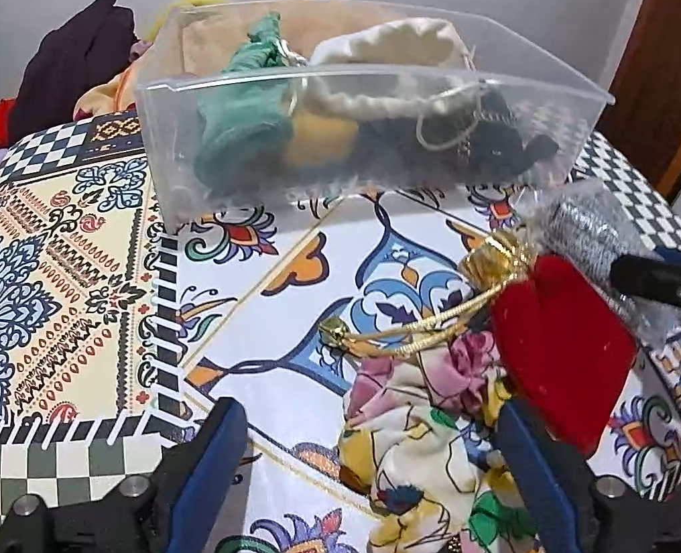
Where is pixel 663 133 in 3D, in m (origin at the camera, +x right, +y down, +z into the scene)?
(1.622, -0.764, 1.534)

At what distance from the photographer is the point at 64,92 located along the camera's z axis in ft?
1.945

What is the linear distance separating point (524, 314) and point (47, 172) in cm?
29.2

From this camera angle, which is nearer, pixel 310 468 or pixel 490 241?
pixel 310 468

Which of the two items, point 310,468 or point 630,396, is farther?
point 630,396

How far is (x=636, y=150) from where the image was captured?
1.746m

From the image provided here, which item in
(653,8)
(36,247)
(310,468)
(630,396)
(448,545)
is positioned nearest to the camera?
(448,545)

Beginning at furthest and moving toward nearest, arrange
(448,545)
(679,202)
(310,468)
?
(679,202), (310,468), (448,545)

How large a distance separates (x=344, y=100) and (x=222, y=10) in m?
0.162

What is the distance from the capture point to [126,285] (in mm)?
167

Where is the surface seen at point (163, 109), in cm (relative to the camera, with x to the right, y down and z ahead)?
(-7.0, -6.5, 14.2)

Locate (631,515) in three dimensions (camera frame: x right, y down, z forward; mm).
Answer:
(55, 45, 54)

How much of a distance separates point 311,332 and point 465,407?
6.5 cm

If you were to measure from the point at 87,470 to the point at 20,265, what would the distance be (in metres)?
0.123

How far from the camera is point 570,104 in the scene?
19.2cm

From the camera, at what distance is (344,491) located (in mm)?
119

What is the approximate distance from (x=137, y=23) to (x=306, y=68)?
1542 millimetres

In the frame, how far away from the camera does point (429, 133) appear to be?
7.60 inches

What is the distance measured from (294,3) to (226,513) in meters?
0.306

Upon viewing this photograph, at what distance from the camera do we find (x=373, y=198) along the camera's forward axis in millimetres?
217

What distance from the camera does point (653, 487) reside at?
118 mm

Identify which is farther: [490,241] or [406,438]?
[490,241]

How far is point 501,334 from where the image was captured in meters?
0.135
